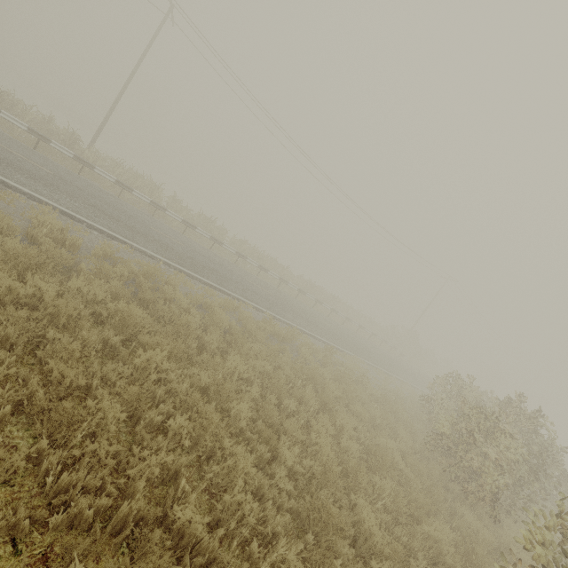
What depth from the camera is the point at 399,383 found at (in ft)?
61.2

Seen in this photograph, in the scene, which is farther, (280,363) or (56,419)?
(280,363)

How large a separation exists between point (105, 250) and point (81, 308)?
11.1ft

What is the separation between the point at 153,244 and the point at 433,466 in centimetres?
1227

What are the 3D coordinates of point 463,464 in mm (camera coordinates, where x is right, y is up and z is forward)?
(5137, -5162, 8117)

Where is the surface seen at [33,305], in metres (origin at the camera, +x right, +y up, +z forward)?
(-4.45, -0.39, 5.04)

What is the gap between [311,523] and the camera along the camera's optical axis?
427 centimetres

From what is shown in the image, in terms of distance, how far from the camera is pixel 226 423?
5.29 m

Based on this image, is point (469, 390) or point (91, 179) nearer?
point (469, 390)

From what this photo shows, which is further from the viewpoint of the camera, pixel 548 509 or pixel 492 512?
pixel 548 509

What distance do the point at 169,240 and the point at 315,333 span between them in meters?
9.01

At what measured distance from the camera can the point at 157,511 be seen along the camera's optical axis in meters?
3.04

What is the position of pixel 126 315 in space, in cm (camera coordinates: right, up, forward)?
(-310, -62, 558)

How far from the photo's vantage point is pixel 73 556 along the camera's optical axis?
2.50m

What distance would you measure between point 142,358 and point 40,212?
683cm

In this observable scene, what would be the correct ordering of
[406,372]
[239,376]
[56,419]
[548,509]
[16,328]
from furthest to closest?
[406,372] → [548,509] → [239,376] → [16,328] → [56,419]

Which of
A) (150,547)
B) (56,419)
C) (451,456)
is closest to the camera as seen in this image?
(150,547)

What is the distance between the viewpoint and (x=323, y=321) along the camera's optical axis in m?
20.2

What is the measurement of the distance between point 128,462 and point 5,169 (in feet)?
34.6
